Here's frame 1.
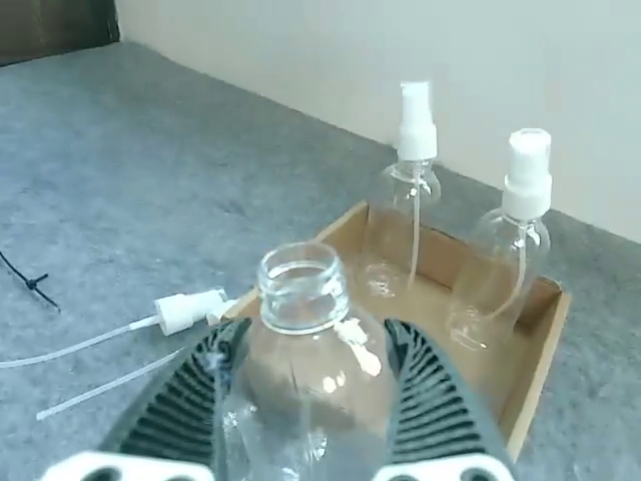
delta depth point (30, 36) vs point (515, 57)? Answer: Estimated 20.2 centimeters.
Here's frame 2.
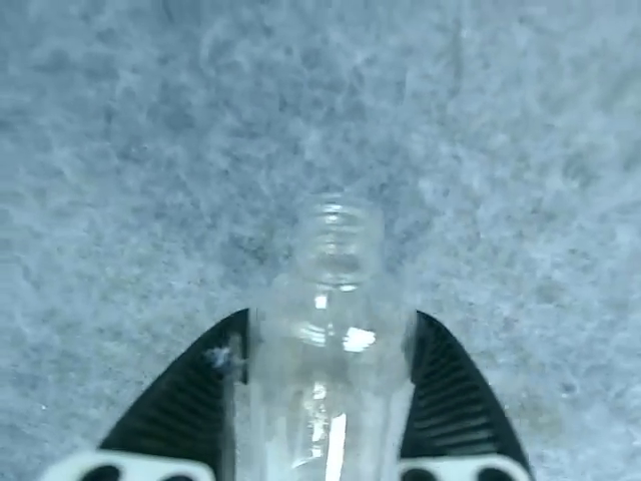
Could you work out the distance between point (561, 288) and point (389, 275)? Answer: About 4.7 centimeters.
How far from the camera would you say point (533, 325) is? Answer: I'd say 12.9 centimeters.
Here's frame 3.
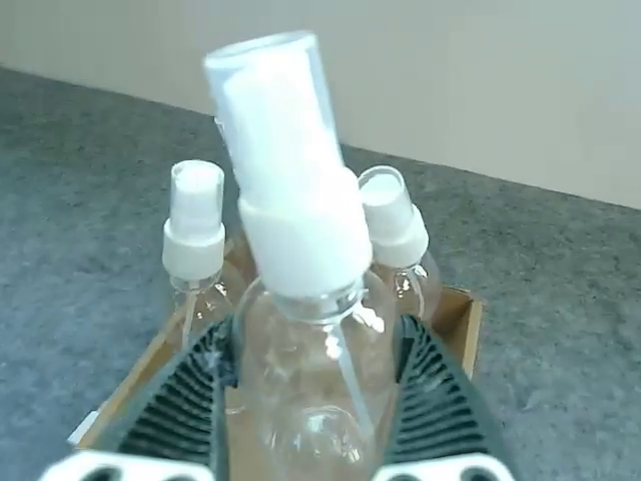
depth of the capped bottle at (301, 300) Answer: 9.4 centimeters from the camera.
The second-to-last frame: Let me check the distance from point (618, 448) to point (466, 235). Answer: That's roughly 9.9 centimeters.
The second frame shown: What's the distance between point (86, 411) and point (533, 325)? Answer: I'd say 15.6 centimeters.
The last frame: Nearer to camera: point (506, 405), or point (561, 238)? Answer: Point (506, 405) is closest.
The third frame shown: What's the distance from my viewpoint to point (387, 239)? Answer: Estimated at 17.0 centimeters.
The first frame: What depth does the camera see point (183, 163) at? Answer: It's roughly 43.1 centimeters from the lens.
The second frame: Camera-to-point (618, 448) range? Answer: 15.0 centimeters or so.
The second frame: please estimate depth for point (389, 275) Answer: 12.1 centimeters from the camera.
